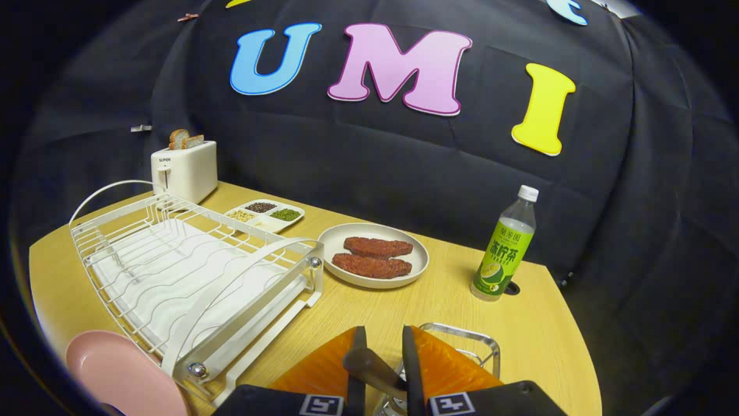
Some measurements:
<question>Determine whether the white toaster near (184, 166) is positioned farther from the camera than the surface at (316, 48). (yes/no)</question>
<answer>No</answer>
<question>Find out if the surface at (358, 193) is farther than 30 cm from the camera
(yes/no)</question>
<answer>Yes</answer>
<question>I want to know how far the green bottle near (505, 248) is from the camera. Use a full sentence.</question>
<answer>The depth at the green bottle near (505, 248) is 32.9 cm.</answer>
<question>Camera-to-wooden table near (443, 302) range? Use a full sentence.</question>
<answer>From where the picture was taken, the wooden table near (443, 302) is about 34.6 cm away.</answer>
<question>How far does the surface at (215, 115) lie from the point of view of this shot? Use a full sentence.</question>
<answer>By my estimate, the surface at (215, 115) is 69.3 cm from the camera.</answer>
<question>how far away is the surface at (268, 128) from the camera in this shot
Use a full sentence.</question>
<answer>The range from the camera to the surface at (268, 128) is 67.3 cm.</answer>
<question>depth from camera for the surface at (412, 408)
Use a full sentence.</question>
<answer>Seen from the camera, the surface at (412, 408) lies at a depth of 5.9 cm.</answer>
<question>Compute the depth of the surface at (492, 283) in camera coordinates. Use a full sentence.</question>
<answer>Looking through the camera, the surface at (492, 283) is about 34.9 cm away.</answer>
